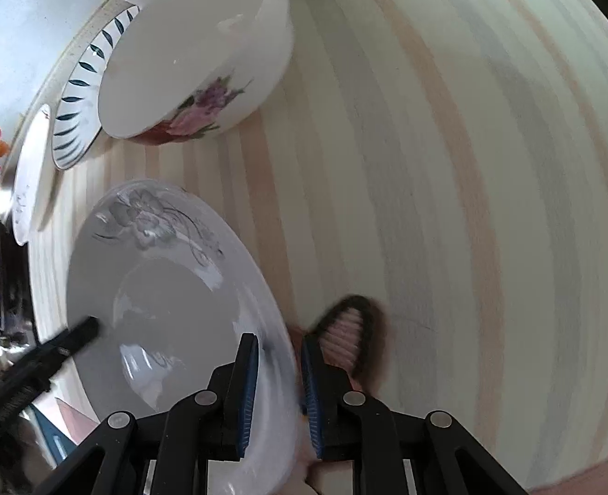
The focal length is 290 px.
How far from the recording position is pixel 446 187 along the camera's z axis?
10.5 centimetres

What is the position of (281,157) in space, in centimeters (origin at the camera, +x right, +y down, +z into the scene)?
(-1.0, -4.3, 13.3)

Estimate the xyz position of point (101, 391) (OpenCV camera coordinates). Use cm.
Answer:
(-15.3, 10.8, 15.8)

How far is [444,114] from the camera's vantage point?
0.104 meters

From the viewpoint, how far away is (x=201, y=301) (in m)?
0.139

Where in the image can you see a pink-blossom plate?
[32, 172]

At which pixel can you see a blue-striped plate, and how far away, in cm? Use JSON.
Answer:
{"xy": [80, 108], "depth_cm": 22.2}

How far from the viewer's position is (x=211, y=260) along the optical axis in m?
0.137

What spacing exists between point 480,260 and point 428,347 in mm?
42

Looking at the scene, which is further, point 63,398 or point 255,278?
point 63,398

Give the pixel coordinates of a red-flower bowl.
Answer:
[197, 56]

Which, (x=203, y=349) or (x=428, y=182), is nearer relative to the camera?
(x=428, y=182)

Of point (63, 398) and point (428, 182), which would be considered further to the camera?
point (63, 398)

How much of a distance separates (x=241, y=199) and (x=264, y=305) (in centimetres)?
5.7

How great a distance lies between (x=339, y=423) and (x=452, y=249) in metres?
0.078

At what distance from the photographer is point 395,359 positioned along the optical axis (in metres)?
0.112

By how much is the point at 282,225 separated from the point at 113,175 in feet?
0.525

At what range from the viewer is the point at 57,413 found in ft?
0.945

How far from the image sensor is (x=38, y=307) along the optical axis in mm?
284

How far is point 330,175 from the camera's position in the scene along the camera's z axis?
0.407 feet
